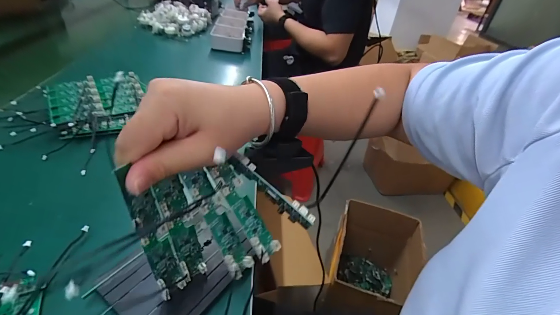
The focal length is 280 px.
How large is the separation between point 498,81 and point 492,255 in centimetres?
14.7

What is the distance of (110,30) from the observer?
123.8 centimetres

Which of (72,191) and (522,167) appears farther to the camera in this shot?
(72,191)

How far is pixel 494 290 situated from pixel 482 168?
11.4 cm

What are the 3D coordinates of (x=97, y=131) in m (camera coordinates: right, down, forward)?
(-0.285, -0.041, 0.436)

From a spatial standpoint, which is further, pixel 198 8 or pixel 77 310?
pixel 198 8

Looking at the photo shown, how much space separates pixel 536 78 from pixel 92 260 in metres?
0.425

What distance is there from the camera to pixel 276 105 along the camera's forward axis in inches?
9.76

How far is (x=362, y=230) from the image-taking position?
39.52 inches

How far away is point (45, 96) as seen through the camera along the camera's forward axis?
0.466m

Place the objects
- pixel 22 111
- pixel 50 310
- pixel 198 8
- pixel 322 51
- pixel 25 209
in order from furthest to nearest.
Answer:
pixel 198 8 → pixel 322 51 → pixel 22 111 → pixel 25 209 → pixel 50 310

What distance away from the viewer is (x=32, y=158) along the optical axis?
0.386 m

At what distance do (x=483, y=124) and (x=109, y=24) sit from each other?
144.7 centimetres

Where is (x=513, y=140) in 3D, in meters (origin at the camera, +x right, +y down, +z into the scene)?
(0.188, -0.013, 0.224)

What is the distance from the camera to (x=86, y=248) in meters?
0.288

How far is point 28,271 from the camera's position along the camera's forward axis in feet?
0.869

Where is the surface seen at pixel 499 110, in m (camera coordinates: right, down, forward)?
(0.184, -0.039, 0.234)

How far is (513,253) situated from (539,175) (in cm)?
5.7

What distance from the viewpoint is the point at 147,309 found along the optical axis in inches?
9.89

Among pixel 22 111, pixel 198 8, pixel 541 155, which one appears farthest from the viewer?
pixel 198 8

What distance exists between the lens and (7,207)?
330 millimetres

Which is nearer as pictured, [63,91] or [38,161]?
[38,161]

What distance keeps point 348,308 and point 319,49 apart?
0.738m
